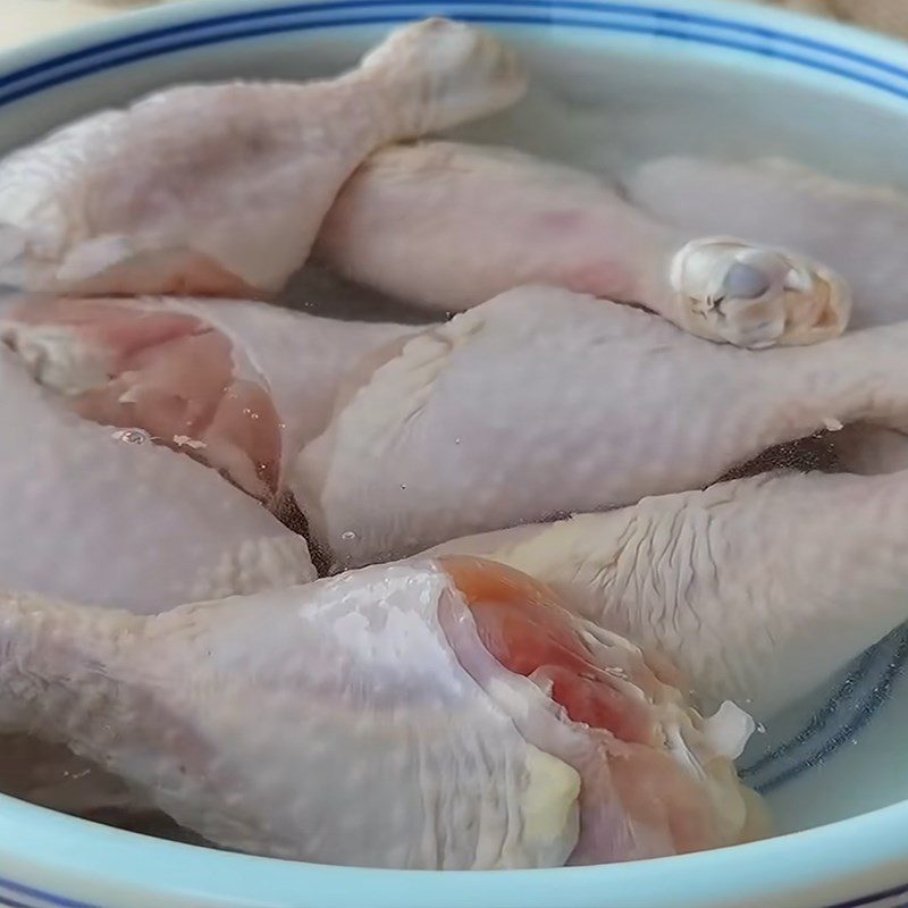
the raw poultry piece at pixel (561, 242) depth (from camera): 15.0 in
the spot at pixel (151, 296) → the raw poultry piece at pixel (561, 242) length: 3.2 in
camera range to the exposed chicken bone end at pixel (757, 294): 13.8 in
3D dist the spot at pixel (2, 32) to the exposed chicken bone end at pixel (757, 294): 9.7 in
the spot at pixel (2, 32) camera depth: 20.0 in
